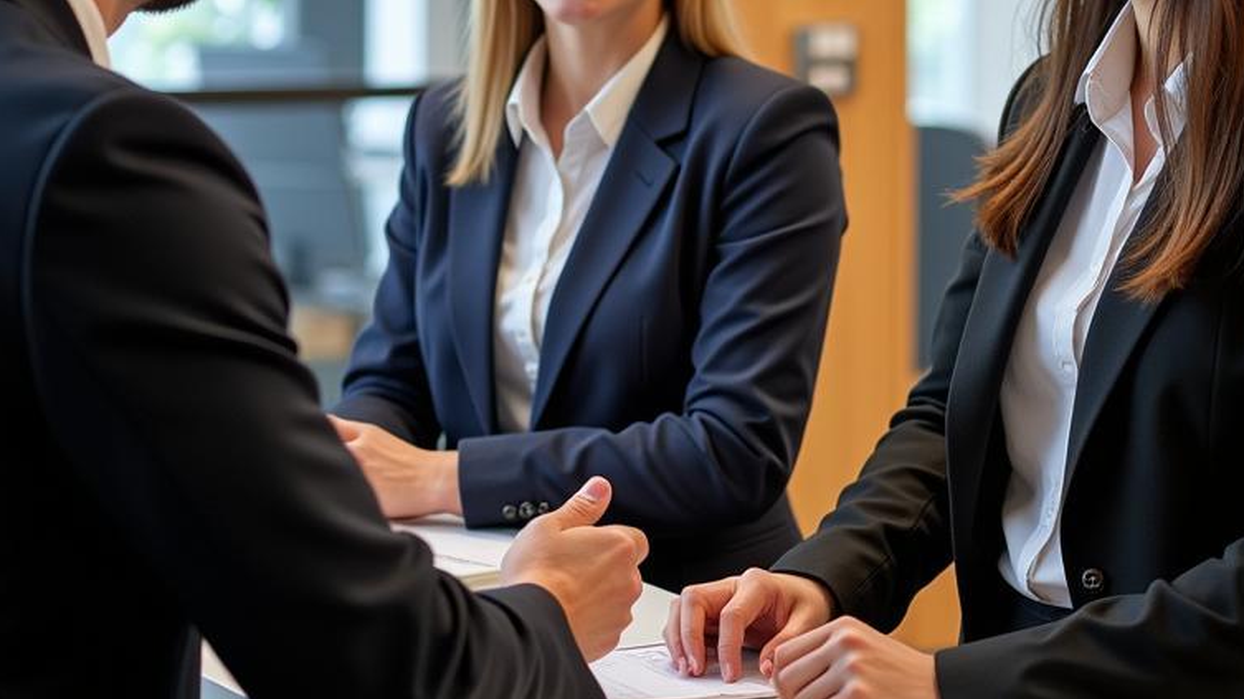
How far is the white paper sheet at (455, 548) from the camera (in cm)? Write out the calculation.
Opposite edges: (395, 524), (511, 545)
Physical size: about 12.3 cm
Size in the image = sqrt((511 - 395)^2 + (545 - 524)^2) = 118 px
Focal length: about 2420 px
Depth = focal length * physical size / size in the image = 2420 * 12.3 / 118 = 252.3 cm
